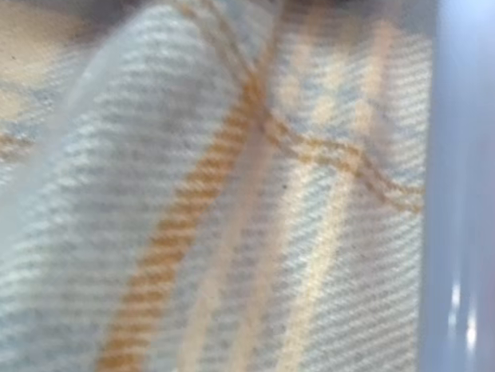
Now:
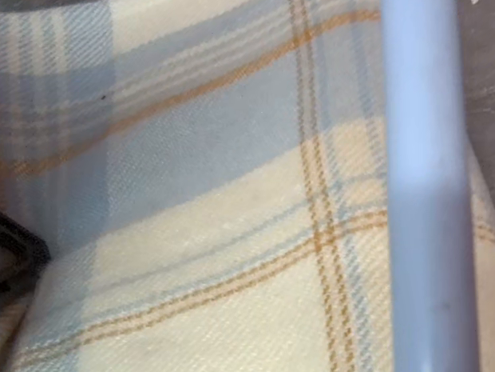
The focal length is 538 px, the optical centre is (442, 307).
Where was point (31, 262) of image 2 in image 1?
moved
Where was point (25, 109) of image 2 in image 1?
out of view
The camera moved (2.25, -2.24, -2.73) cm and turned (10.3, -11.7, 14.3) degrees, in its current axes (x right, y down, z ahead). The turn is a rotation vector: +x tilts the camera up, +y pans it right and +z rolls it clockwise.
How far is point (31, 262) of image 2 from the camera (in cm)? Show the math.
Match in image 1: it moved, so can't triangulate
Estimated depth: about 20.8 cm
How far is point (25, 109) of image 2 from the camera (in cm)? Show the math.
Match in image 1: out of view, so can't triangulate
Estimated depth: about 24.4 cm
